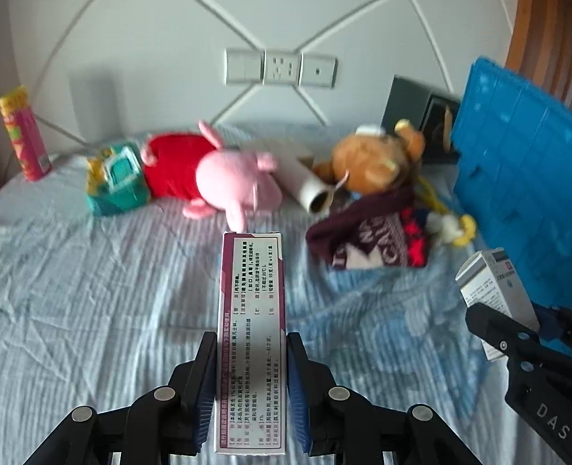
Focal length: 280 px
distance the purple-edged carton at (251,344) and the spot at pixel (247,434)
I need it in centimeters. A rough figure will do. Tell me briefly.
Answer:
The distance from the purple-edged carton at (251,344) to the spot at pixel (247,434) is 4 centimeters.
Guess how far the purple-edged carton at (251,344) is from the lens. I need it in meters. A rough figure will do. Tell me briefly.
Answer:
The z-distance from the camera to the purple-edged carton at (251,344) is 0.10 meters.
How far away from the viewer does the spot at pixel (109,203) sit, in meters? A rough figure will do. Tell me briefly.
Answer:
Looking through the camera, the spot at pixel (109,203) is about 0.33 meters away.
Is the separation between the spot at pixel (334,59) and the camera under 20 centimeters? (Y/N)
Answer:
N
